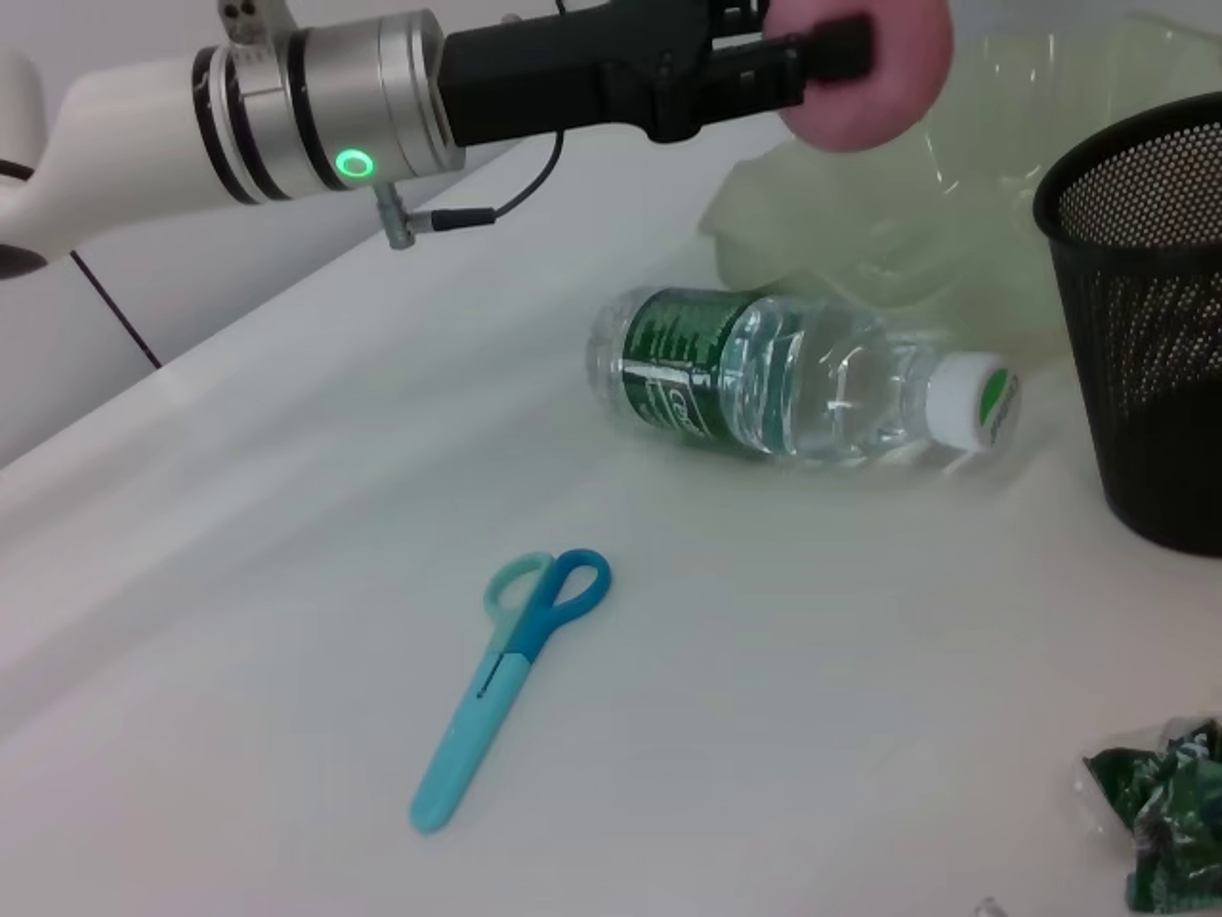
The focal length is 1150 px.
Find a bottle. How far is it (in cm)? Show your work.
Position in the image: (802, 373)
Edge pixels: (790, 463), (814, 299)
Size in pixels = sqrt((814 - 790)^2 + (463 - 299)^2) = 166 px
True size ≈ 6.1 cm
Depth = focal length * true size / size in pixels = 1150 * 6.1 / 166 = 42.3 cm
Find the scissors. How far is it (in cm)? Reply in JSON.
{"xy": [506, 679], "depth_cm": 40.2}
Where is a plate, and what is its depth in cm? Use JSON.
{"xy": [955, 220], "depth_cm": 53.8}
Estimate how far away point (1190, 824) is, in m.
0.242
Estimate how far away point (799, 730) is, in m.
0.341
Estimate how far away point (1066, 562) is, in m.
0.352
